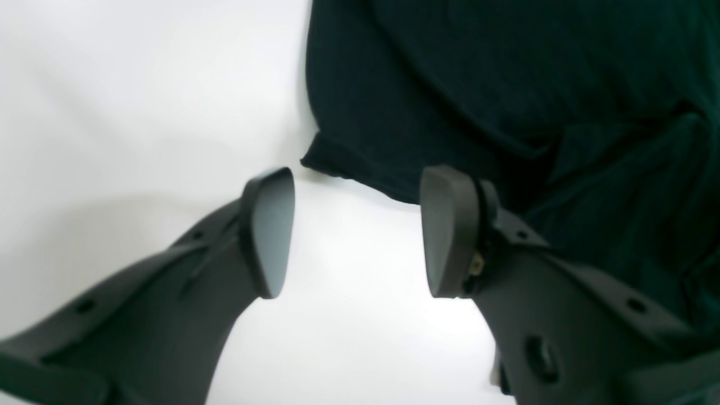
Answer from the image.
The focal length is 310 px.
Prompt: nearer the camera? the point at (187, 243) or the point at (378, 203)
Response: the point at (187, 243)

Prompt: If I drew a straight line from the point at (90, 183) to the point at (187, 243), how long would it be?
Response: roughly 4.7 in

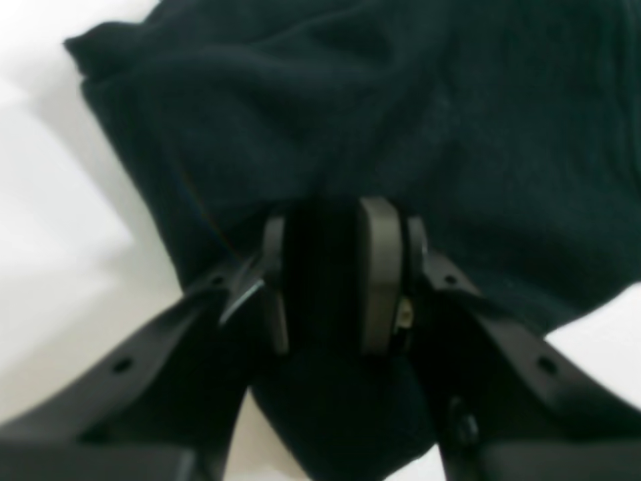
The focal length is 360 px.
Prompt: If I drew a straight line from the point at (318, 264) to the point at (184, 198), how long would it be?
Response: roughly 1.6 in

